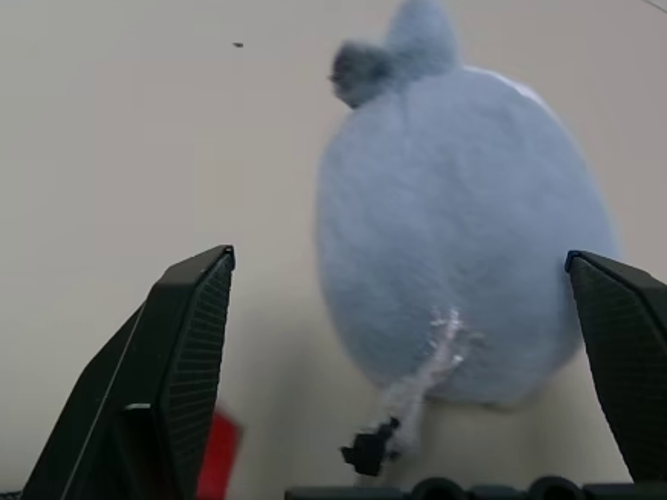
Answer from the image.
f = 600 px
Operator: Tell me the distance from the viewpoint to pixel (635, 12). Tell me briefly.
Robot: Pixel (635, 12) appears at a camera distance of 24.0 centimeters.
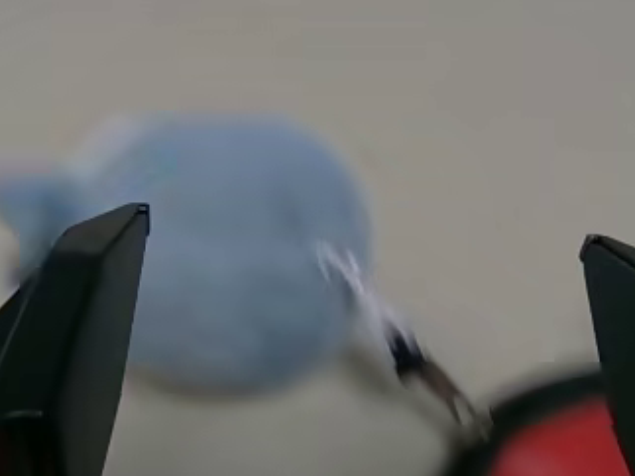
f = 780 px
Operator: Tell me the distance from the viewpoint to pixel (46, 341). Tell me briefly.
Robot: Pixel (46, 341) appears at a camera distance of 8.7 centimeters.
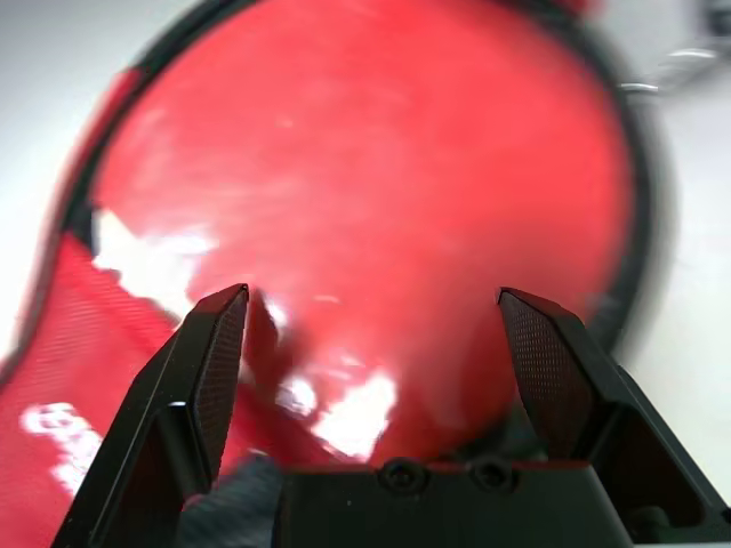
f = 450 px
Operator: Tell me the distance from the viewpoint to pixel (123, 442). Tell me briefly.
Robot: Pixel (123, 442) appears at a camera distance of 7.1 centimeters.
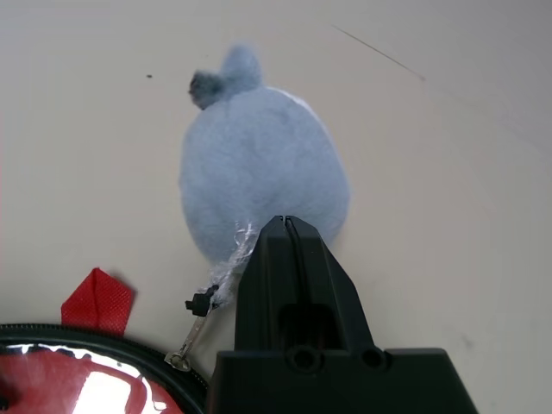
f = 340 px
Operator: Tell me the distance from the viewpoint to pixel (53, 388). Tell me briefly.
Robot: Pixel (53, 388) appears at a camera distance of 13.6 centimeters.
